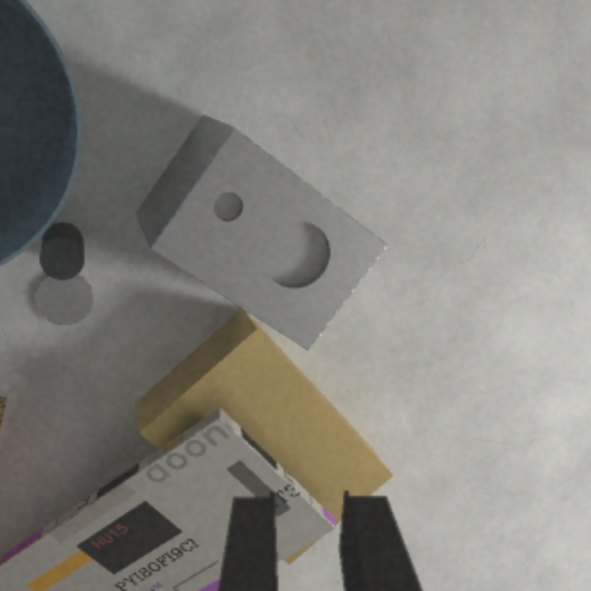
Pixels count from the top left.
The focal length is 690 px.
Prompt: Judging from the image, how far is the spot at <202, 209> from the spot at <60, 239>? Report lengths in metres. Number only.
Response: 0.065

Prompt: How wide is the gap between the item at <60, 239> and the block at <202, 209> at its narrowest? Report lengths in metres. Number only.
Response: 0.025

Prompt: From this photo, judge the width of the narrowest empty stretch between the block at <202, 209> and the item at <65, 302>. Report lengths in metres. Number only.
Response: 0.038

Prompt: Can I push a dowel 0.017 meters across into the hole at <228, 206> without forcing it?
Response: no

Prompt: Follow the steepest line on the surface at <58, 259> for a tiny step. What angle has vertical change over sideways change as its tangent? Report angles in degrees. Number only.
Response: 0

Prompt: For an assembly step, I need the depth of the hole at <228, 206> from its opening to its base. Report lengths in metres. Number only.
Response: 0.004

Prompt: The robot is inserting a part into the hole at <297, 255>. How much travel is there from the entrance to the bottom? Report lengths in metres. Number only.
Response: 0.004

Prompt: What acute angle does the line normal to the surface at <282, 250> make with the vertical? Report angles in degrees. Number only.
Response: 0

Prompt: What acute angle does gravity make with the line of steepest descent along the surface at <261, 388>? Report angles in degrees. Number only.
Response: 90

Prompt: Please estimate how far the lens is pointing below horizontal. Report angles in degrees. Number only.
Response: 65

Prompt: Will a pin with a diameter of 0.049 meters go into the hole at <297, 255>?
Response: no

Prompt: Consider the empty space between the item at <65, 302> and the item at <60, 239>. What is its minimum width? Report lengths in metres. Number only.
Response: 0.005

